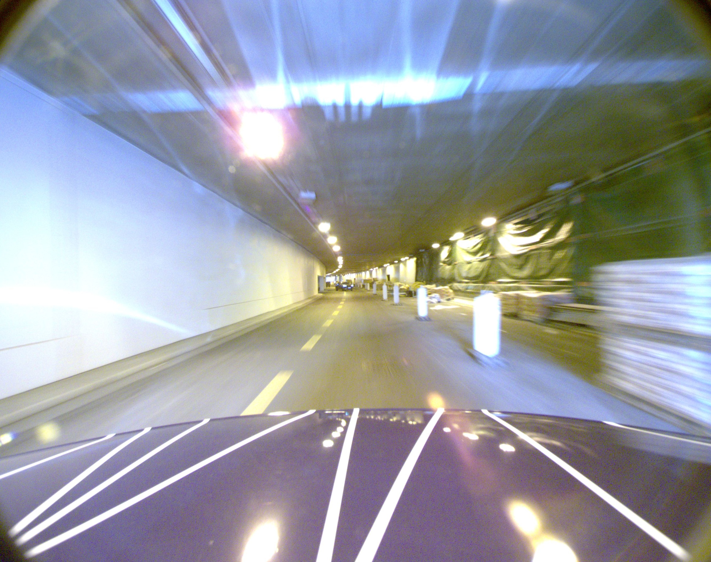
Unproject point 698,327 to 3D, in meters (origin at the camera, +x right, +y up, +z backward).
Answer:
(3.09, -0.39, -2.25)

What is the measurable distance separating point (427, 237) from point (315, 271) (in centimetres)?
1465

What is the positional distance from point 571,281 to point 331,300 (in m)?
16.6

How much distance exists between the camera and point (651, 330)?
8.52 feet

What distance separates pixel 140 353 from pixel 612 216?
1235 cm

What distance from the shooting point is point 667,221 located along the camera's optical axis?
5.73 meters

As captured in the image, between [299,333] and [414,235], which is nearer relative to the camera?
[299,333]

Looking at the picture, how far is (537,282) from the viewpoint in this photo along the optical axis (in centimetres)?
1012

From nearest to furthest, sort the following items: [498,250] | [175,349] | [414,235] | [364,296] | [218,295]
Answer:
[175,349] → [218,295] → [498,250] → [414,235] → [364,296]

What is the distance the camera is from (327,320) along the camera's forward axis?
10726 mm

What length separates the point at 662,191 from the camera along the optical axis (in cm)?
585

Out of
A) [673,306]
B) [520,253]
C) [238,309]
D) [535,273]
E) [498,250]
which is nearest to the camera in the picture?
[673,306]

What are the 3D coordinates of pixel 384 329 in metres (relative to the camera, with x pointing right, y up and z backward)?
(0.93, -1.55, -8.55)

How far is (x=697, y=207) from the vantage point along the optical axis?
5.21 m

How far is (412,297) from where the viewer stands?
71.1 feet

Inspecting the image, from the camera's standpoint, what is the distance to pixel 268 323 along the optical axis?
10532 millimetres

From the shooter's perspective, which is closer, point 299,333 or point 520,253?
point 299,333

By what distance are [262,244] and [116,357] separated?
25.6ft

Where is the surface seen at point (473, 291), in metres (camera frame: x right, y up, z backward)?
(7.22, -0.45, -15.54)

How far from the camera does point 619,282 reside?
9.36 feet

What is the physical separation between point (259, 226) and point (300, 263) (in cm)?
816

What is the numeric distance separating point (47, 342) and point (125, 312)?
4.13ft
